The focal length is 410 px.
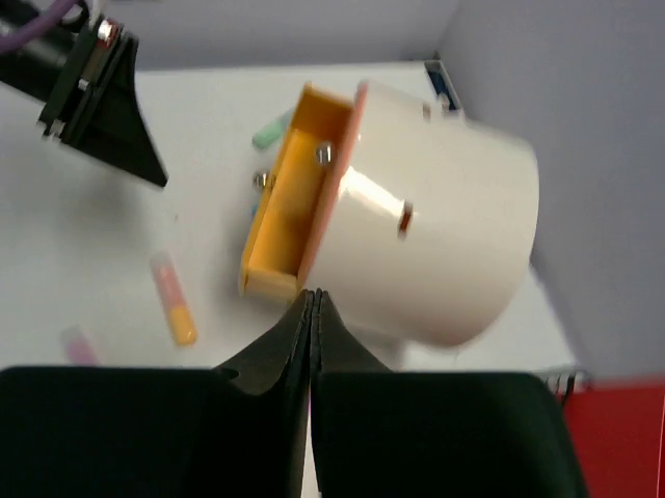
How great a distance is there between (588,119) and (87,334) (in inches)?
25.65

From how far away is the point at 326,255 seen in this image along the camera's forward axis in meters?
0.317

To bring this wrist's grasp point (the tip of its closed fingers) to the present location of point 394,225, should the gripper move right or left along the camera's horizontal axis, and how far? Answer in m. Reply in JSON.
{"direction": "right", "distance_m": 0.053}

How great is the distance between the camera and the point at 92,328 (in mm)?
459

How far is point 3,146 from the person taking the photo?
0.521 m

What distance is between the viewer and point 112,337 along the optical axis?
460 millimetres

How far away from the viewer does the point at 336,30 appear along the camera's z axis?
2.246 feet

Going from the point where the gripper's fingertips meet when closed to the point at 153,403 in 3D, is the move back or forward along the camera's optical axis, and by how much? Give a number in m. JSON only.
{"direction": "back", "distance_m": 0.117}

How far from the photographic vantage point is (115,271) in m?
0.489

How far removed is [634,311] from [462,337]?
0.888 feet

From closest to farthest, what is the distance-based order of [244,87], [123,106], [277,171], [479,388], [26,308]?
[479,388], [123,106], [277,171], [26,308], [244,87]

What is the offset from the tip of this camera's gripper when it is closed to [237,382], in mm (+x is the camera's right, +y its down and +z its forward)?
(-10, 5, -81)

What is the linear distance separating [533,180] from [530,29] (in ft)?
1.160

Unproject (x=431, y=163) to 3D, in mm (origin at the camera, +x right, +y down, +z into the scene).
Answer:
(78, -73, 322)

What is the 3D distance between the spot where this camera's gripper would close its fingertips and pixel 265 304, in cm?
37.1

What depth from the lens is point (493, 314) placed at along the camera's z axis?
0.343m

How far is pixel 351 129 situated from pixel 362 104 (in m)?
0.027

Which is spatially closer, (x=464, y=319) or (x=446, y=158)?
(x=446, y=158)

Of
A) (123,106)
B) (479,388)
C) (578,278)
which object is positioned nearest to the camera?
(479,388)

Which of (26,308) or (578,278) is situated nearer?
(26,308)

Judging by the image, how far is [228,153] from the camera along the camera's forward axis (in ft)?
1.909

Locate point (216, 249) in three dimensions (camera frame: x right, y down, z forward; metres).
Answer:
(-0.150, -0.007, 0.524)

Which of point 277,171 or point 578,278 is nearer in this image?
point 277,171

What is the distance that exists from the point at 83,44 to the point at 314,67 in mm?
449

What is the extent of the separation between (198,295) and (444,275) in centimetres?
30.7

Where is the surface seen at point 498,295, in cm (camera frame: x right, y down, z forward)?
(13.5, 3.3, 33.2)

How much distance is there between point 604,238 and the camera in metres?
0.507
